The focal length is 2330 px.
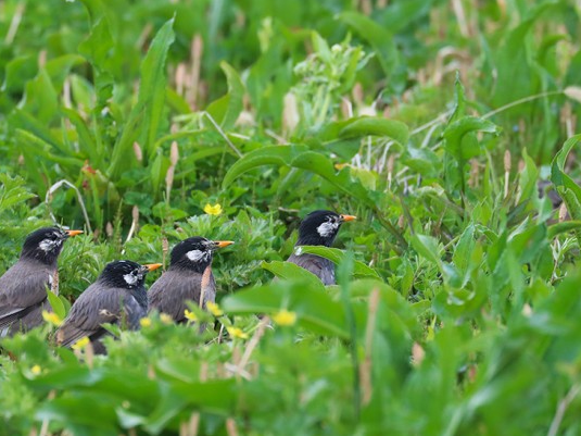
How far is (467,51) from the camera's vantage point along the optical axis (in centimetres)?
1861

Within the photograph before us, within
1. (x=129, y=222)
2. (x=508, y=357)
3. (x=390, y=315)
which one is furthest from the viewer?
(x=129, y=222)

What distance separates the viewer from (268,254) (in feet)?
41.1

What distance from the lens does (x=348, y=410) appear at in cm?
739

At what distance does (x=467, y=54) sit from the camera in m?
18.3

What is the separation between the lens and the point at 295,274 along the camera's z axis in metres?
10.8

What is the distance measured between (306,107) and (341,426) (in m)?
7.20

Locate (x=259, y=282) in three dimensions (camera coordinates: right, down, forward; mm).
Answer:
(-164, 334, 12155)

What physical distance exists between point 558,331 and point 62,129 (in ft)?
25.3

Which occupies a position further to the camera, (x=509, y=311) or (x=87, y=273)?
(x=87, y=273)

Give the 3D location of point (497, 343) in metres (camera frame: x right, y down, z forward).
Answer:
(0.66, 0.40, 7.39)

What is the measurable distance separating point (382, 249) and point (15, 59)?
4730 mm

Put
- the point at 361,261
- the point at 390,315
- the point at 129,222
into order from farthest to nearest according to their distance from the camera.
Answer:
the point at 129,222, the point at 361,261, the point at 390,315

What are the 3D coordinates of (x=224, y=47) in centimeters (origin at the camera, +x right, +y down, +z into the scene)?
(-54, -138, 1887)

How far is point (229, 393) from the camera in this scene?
7.62 metres

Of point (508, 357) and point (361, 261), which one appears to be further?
point (361, 261)

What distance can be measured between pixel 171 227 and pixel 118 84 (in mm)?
5311

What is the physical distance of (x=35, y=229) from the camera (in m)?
12.4

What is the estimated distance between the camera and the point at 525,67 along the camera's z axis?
15.3 m

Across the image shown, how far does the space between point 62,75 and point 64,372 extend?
8.44m

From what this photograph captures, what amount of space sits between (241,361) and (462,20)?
36.1ft

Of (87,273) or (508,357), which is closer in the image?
(508,357)

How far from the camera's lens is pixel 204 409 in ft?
25.3
